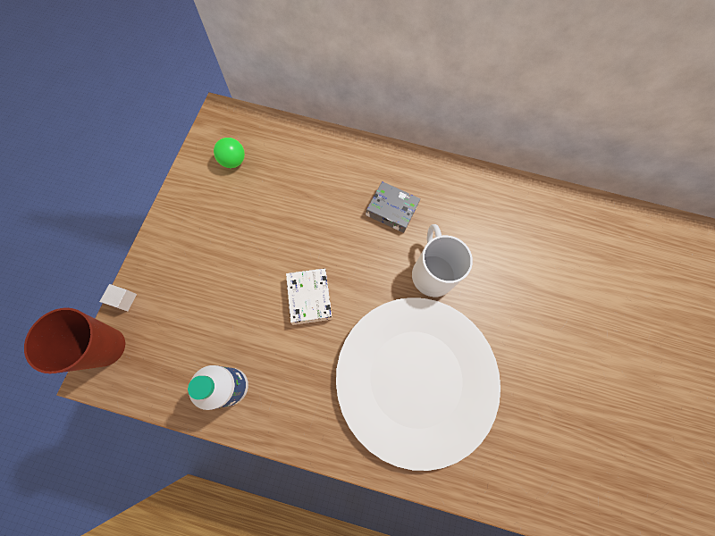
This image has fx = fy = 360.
- Please report the distance between the lens and the bottle at pixel [217, 387]. Roughly is fine. Tell me briefly.
- Estimated at 0.49 meters.
- Who's closer to the camera, the point at [93, 188] or the point at [176, 287]? Tell me briefly.
- Should be the point at [176, 287].
- Is the box at pixel [392, 206] at a shallower depth than the point at [424, 456]? Answer yes or no.
- No.
- Distance, the point at [117, 316] to the bottle at pixel [217, 387]? Roughly is fine. Tell me briefly.
- About 0.27 meters.
- Farther one, the point at [151, 535] or the plate at pixel [417, 384]? Answer in a sentence.
- The point at [151, 535] is farther.
- From the camera, how far is the point at [15, 173]? Roughly is fine. Tell me briefly.
- 1.63 meters, roughly.
- What depth does the camera see the point at [117, 316] at? Roughly is fine. Answer in a sentence.
- Its depth is about 0.62 meters.
- dist the plate at pixel [417, 384] to the box at pixel [392, 206]? Roughly is fine. Tell me briefly.
- 0.32 meters
